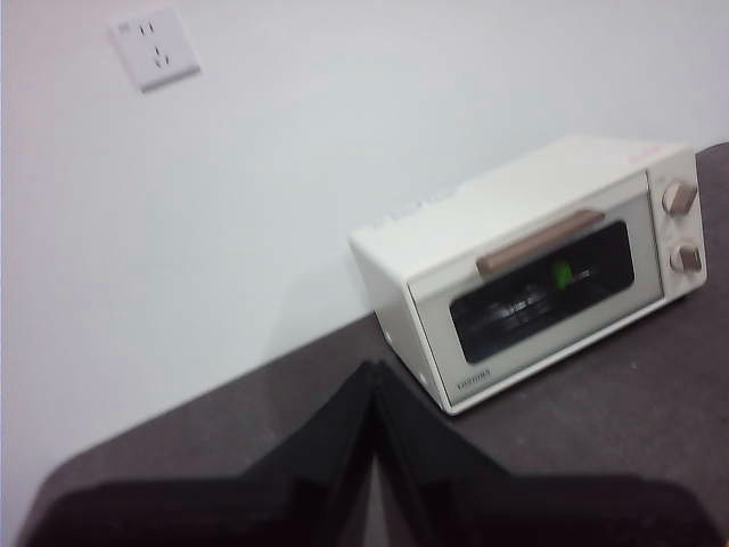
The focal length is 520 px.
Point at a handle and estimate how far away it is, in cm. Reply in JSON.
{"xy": [497, 261], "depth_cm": 49.9}
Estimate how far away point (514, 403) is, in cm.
59.8
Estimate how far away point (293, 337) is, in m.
0.89
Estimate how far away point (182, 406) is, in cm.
84.6
